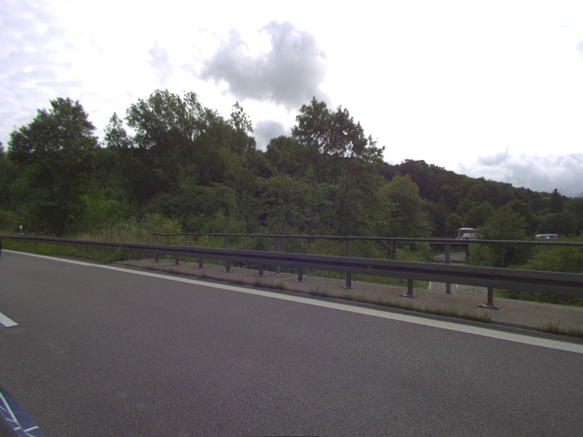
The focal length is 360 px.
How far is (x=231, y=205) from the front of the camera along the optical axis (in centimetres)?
2987

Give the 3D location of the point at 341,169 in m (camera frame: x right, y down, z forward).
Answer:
(5.00, -4.69, 35.78)

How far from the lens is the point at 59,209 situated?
98.0 feet

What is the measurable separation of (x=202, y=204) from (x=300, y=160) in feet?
48.2

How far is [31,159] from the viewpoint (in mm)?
29796

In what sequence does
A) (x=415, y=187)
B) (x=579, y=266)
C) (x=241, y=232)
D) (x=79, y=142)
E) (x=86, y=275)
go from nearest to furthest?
(x=86, y=275), (x=241, y=232), (x=579, y=266), (x=79, y=142), (x=415, y=187)

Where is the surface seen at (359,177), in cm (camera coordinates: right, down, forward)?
(718, -414, 3811)

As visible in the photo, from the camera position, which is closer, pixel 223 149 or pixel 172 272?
pixel 172 272

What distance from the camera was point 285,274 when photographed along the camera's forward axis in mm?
15724

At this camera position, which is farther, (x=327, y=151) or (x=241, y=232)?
(x=327, y=151)

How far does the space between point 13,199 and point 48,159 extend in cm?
5458

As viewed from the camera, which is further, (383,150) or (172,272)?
(383,150)

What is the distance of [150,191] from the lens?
37340 millimetres

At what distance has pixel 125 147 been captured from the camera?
3592 cm

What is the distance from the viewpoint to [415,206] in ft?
164

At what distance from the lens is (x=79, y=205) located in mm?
31263

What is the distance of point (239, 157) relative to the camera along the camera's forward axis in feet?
134

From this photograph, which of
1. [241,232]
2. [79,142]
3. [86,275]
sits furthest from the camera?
[79,142]

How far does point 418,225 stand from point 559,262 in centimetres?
2110

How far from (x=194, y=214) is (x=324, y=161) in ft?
50.1

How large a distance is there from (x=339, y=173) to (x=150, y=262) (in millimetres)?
26625

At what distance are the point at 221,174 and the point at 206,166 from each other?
2702 mm

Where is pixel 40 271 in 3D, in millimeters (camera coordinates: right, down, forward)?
(-8603, 1761, 12445)
